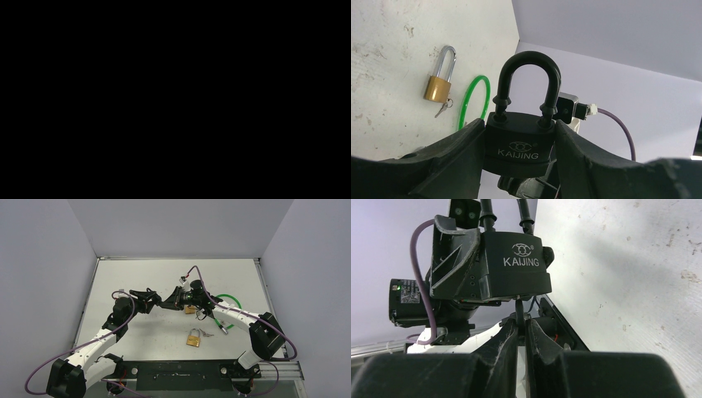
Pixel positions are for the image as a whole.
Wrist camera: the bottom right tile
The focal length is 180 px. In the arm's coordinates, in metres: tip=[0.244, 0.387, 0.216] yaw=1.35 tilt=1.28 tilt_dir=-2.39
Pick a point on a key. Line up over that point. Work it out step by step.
Key: pixel (518, 308)
Spot straight below the gripper: (681, 296)
Error right in the image ≈ 0.010 m, ignoring height (the point only appears left of the landing spot because of the viewpoint)
Error up in the image ≈ 0.016 m, ignoring height (the point only appears below the landing spot because of the viewpoint)
Image right, in the arm's axes = (cos(yaw), sin(yaw)) = (cos(1.35), sin(1.35)) = (0.219, 0.976)
Image up, in the arm's axes = (-sin(yaw), cos(yaw)) = (-0.976, 0.219)
Move = error right · image right + error up · image up = 0.010 · (0.219, 0.976) + 0.016 · (-0.976, 0.219) = (-0.013, 0.013) m
New position = tip + move = (0.244, 0.387) + (-0.013, 0.013) = (0.231, 0.400) m
Length of the move = √((-0.013)² + 0.013²) = 0.018 m
Lined up before moving (within 0.02 m)? 0.018 < 0.02, so yes
